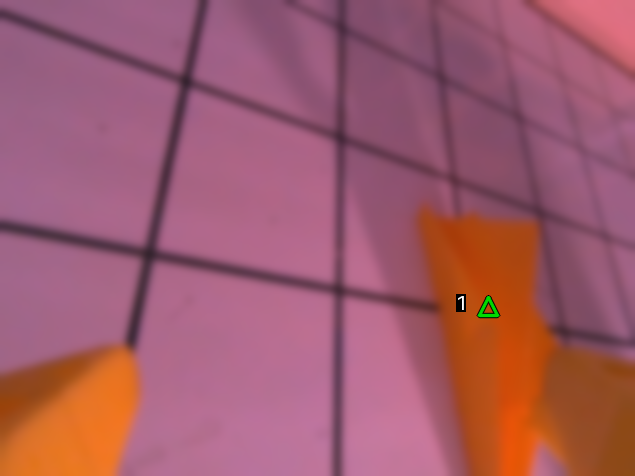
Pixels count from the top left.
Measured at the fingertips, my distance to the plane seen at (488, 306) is 0.200 m.
